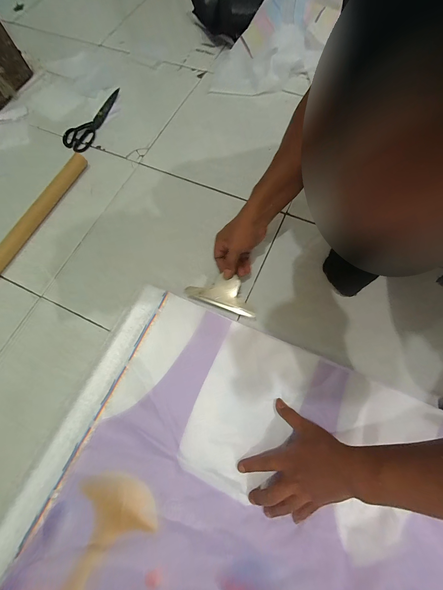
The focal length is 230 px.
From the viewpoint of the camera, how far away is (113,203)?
54.6 centimetres

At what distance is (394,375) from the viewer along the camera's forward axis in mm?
400

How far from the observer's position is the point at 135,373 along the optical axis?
1.365 ft

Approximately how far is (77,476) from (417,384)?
584 millimetres

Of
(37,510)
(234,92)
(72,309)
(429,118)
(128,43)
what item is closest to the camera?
(429,118)

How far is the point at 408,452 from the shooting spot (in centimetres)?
25.1

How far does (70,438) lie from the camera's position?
1.250 ft

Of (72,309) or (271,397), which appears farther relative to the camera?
(72,309)

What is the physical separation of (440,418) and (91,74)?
3.822ft

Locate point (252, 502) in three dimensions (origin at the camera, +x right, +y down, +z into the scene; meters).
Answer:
(0.047, 0.317, 0.353)

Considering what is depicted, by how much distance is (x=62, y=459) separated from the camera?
372 mm

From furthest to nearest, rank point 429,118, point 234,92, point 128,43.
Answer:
point 128,43 → point 234,92 → point 429,118

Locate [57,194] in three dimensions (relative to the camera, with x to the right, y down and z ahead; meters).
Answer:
(-0.376, -0.232, 0.529)

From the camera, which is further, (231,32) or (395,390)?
(231,32)

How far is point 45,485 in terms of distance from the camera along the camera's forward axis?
362 mm

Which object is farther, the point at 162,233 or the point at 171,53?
the point at 171,53

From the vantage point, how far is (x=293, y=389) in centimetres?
39.8

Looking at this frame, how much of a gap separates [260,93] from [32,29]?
82.6cm

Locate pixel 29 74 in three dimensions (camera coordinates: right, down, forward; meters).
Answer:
(-0.575, -0.660, 0.689)

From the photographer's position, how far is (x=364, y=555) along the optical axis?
1.049 feet

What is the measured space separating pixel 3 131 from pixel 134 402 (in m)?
0.797

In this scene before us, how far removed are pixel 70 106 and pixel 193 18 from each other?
0.516 metres

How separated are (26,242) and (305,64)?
2.888ft
